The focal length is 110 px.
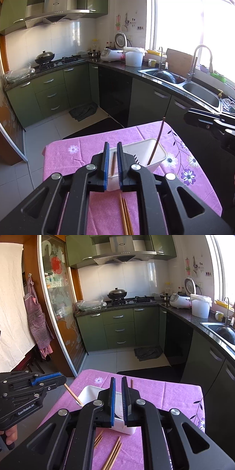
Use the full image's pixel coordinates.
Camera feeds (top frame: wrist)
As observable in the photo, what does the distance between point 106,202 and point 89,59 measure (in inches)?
68.92

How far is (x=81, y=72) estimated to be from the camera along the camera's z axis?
148.5cm

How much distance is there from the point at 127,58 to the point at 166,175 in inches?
48.93

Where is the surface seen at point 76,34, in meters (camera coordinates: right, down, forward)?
(-0.717, -1.517, 1.500)

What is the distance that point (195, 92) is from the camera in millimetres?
865

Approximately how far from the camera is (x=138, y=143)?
24.7 cm

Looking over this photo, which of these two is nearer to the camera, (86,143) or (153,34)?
(86,143)

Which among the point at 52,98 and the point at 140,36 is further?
the point at 52,98

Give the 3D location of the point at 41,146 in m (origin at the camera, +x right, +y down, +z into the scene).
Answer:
(-0.985, 0.384, 1.158)

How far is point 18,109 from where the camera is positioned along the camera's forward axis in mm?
1079

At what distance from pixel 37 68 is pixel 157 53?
5.753ft

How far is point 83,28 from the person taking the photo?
1515 mm

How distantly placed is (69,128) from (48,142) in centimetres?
36.3

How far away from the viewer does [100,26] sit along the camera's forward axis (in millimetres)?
1543

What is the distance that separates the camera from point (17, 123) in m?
1.09

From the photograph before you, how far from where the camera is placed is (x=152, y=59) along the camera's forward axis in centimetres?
116.5

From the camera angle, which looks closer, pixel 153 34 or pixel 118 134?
pixel 118 134

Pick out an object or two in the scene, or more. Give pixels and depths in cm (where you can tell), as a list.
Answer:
- dark brown chopstick [158, 139]
- white rectangular plastic holder [146, 148]
- light wooden chopstick [113, 163]
- purple floral tablecloth [70, 163]: 34.9 cm
